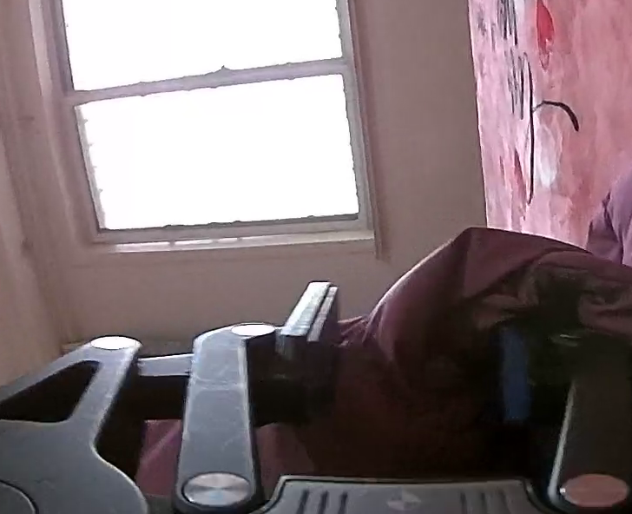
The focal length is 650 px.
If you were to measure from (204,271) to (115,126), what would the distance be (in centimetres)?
68.0

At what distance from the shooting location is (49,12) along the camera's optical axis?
2.32 metres

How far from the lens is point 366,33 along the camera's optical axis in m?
2.02

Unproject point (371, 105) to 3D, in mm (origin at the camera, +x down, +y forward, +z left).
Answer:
(-508, 2131, -183)

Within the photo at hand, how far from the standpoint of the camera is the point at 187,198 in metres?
2.56

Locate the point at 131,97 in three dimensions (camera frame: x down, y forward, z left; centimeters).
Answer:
(-59.6, 240.6, 73.4)

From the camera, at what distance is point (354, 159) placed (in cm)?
225.3

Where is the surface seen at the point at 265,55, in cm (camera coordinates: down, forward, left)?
(-71.1, 223.3, 19.4)

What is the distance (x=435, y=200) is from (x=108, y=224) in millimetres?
1401

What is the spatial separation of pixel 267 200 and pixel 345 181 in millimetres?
320

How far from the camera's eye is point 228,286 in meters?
2.62

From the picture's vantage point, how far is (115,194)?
262.7cm

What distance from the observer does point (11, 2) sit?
7.362 ft

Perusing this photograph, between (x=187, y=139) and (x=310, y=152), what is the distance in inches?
19.32

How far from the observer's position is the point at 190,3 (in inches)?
86.53

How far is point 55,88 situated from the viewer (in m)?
2.46
